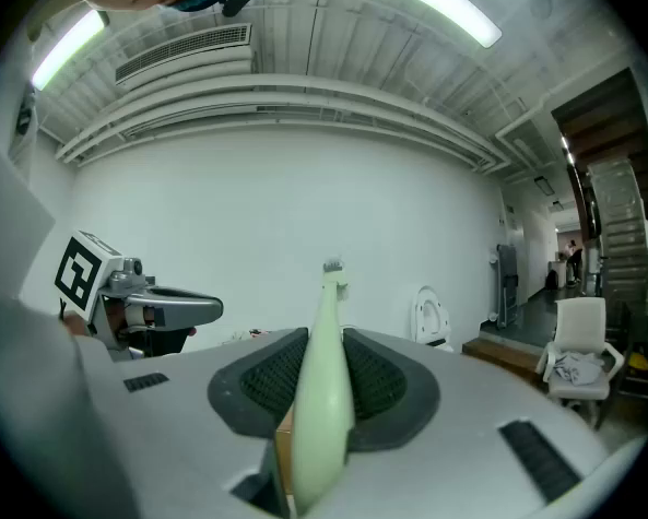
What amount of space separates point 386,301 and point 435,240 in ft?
2.743

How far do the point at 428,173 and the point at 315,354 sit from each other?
7.136ft

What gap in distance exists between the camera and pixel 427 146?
1590mm

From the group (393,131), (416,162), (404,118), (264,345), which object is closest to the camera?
(264,345)

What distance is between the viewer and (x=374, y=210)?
142.4 centimetres

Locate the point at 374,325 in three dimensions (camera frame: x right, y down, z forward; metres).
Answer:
(0.442, 0.582, 1.378)

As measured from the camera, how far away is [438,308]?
1.335 metres

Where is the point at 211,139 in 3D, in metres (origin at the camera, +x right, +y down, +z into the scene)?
(-1.111, -1.167, 1.193)

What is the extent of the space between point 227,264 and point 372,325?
4.263ft

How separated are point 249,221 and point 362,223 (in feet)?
3.106

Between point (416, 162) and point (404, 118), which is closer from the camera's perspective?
point (404, 118)

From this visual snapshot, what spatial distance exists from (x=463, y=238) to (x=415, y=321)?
1218 millimetres

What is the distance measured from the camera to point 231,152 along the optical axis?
1226 millimetres

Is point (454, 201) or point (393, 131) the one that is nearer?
point (393, 131)

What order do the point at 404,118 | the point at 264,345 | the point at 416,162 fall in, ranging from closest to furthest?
the point at 264,345 → the point at 404,118 → the point at 416,162

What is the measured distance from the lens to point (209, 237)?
3.806 feet

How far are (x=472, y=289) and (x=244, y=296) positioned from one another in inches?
96.62

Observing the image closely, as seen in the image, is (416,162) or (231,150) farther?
(416,162)

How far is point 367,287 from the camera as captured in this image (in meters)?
1.381

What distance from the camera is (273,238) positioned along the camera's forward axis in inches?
49.52

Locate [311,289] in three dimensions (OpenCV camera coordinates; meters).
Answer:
(-0.094, 0.233, 1.288)

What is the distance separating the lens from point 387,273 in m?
1.416

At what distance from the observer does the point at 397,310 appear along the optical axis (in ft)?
4.652
